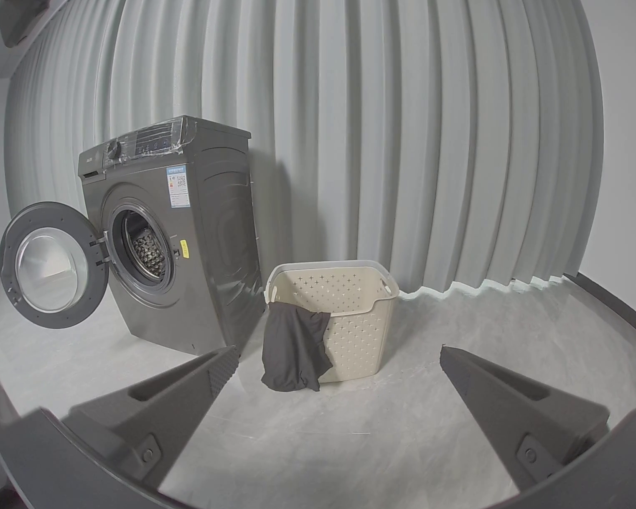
Query: I want to know how far the dark grey cloth garment near 294,347 is from the camera.
Result: 557 millimeters.
Query: I want to know how far the cream perforated plastic laundry basket near 354,300 is from the camera.
Result: 838 millimeters.
Query: I want to know how far point 358,169 is from the camera.
Result: 965 millimeters.
